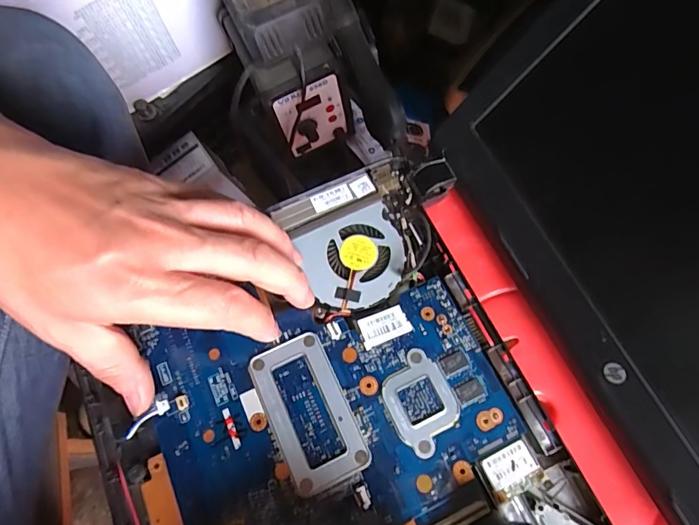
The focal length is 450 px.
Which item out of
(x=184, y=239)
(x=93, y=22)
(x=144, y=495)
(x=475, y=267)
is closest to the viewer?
(x=184, y=239)

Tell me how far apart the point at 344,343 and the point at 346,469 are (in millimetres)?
65

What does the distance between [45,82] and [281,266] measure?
207mm

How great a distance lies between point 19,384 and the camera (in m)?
0.32

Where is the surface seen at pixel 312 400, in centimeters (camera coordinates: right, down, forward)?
(-2.0, 7.5, 24.4)

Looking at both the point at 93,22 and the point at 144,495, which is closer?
the point at 144,495

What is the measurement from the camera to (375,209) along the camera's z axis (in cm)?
28.1

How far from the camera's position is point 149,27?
0.56 m

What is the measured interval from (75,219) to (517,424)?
0.23 m

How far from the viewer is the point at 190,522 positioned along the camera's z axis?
222mm

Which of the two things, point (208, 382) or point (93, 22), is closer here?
point (208, 382)

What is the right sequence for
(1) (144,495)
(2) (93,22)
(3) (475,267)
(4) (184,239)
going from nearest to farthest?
(4) (184,239), (1) (144,495), (3) (475,267), (2) (93,22)

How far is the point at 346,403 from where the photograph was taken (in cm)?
24.3

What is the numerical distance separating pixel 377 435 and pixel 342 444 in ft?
0.06

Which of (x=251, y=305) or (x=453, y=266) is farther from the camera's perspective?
(x=453, y=266)

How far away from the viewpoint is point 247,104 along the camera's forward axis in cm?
67.7

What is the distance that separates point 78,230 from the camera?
0.18 meters

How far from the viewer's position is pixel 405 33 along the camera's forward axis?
2.557ft

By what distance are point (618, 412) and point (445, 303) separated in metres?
0.10

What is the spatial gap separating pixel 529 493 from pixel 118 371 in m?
0.22

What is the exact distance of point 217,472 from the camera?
0.757 ft

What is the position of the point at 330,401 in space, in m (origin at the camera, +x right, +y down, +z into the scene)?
(-0.010, 0.076, 0.243)

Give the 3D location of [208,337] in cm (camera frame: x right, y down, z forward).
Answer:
(-8.0, 4.3, 25.5)
